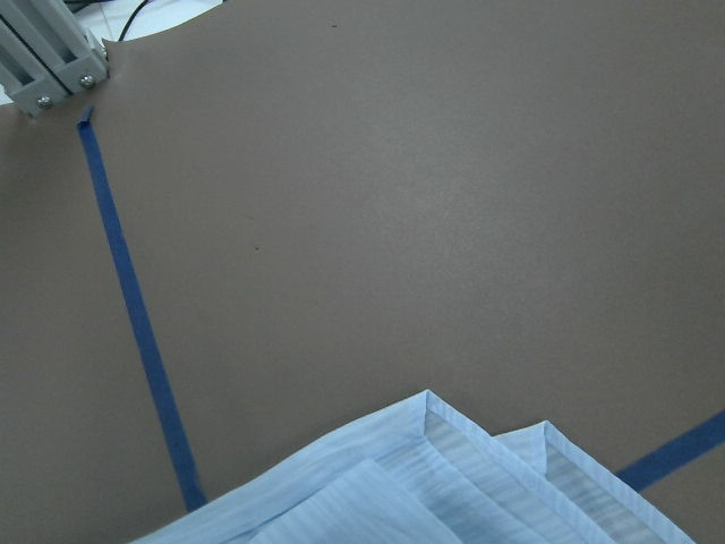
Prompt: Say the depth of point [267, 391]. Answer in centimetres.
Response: 25.7 cm

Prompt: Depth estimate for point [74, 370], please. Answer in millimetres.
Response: 282 mm

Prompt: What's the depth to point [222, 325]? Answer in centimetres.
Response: 27.8 cm

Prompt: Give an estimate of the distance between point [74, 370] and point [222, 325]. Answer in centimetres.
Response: 8.5 cm

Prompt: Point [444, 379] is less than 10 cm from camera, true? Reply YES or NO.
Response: NO

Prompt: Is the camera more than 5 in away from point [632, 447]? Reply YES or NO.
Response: YES

